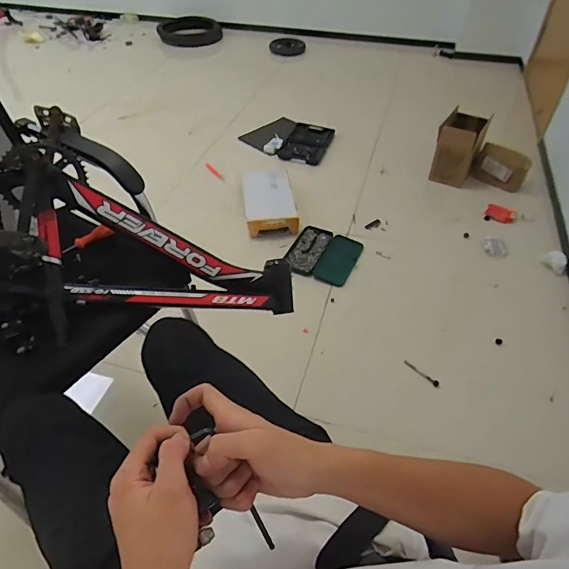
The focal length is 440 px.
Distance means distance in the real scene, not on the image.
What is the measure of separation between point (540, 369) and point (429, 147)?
102.4 centimetres

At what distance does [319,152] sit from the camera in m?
2.004

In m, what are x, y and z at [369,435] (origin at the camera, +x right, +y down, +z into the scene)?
(0.264, 0.469, 1.359)

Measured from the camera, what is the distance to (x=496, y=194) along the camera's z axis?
71.56 inches

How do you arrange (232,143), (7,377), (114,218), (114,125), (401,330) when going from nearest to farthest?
(7,377) < (114,218) < (401,330) < (232,143) < (114,125)

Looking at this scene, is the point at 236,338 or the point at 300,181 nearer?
the point at 236,338

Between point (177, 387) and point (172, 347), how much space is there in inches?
2.65

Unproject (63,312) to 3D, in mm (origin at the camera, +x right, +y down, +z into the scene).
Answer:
(-399, 51, 791)

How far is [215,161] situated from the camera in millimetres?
2011

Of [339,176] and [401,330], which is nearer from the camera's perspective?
[401,330]

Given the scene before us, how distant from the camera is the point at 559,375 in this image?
4.098 ft

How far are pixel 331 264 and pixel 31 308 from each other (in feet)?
3.168

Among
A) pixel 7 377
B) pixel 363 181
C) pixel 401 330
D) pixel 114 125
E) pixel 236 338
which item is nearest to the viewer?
pixel 7 377

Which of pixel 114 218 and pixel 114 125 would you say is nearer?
pixel 114 218

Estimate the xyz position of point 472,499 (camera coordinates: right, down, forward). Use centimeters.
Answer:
(16.2, 18.5, 37.7)

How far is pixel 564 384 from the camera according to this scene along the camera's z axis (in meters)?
1.226

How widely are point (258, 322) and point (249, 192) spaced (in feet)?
2.121

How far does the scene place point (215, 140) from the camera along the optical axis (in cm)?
218.3

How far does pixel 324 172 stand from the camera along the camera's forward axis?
1.956 meters

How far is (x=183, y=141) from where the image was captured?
2.247 metres

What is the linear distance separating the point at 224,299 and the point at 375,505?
0.577 metres

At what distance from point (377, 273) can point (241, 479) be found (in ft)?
4.131

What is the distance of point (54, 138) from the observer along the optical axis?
2.880ft
